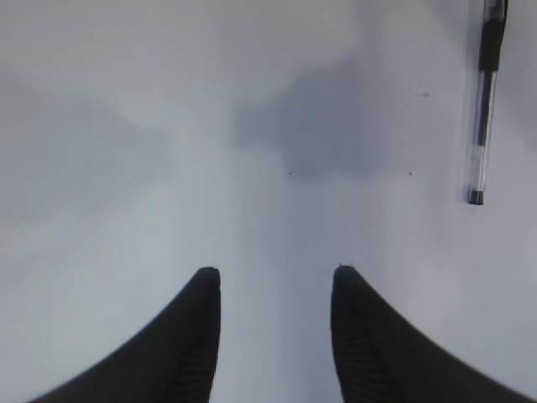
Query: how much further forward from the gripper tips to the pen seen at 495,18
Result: approx. 17.7 centimetres
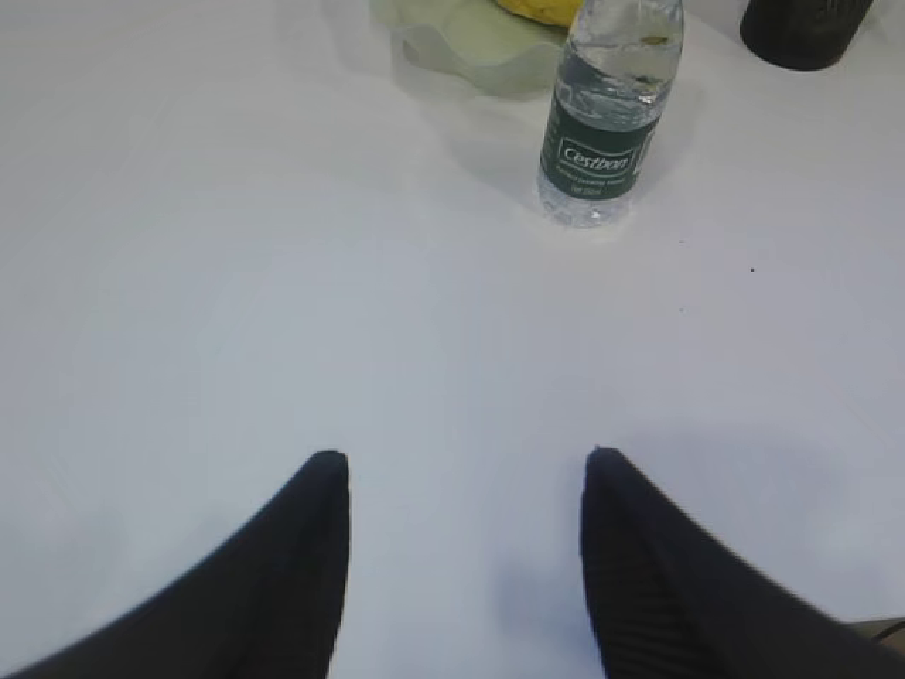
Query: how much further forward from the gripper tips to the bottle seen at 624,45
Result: approx. 25.8 centimetres
